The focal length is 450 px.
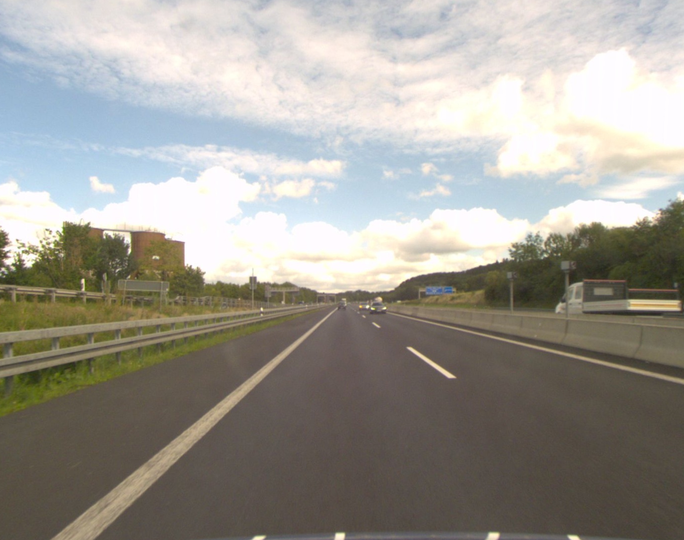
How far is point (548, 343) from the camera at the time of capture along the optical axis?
14623 millimetres

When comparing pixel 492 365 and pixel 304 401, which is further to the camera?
pixel 492 365

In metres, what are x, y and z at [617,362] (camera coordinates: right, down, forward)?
(6.55, 2.21, 10.66)

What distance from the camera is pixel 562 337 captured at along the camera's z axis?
14.0 m

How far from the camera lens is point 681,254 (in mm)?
36696

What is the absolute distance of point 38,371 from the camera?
8.23 m

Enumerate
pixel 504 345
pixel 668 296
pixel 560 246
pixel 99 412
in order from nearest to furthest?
pixel 99 412 → pixel 504 345 → pixel 668 296 → pixel 560 246

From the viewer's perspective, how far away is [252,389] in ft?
28.6

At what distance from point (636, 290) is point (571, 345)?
307 inches

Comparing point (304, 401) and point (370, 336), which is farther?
point (370, 336)

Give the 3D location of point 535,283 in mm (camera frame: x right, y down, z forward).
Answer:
(27462, 2101, 64360)

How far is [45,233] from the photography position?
4306 cm

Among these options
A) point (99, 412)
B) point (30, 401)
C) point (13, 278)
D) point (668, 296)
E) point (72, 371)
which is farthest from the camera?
point (13, 278)

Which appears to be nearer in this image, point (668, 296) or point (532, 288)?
point (668, 296)

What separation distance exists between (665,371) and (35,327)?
16994mm

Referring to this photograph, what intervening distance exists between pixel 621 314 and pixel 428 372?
12.5 meters

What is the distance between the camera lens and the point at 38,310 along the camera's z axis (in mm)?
16129

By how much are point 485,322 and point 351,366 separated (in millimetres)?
12535

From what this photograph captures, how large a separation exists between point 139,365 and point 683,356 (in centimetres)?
1227

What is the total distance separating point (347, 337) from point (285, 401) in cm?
1301

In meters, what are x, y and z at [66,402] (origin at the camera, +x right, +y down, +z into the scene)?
(-5.13, 2.48, 8.27)

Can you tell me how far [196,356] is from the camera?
14.6 meters

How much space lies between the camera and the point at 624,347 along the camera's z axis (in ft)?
35.7
